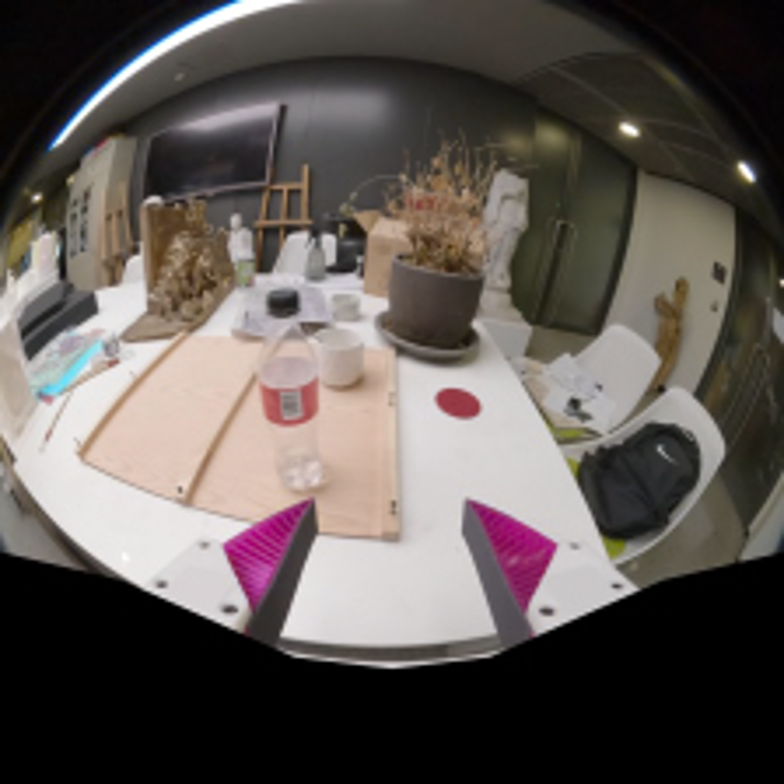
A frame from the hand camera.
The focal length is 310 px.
The span of the dark planter @ (425, 306) from edge to edge is 18.6 cm.
Between the dark planter @ (425, 306) and the red label @ (281, 407), the more distant from the lens is the dark planter.
